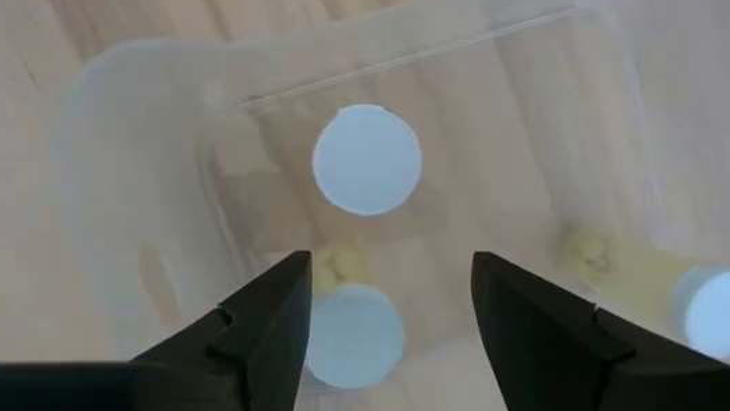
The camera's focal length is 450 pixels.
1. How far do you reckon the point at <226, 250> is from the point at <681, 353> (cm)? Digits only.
14.6
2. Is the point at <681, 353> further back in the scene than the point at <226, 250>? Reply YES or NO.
NO.
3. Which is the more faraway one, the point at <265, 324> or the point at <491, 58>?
point at <491, 58>
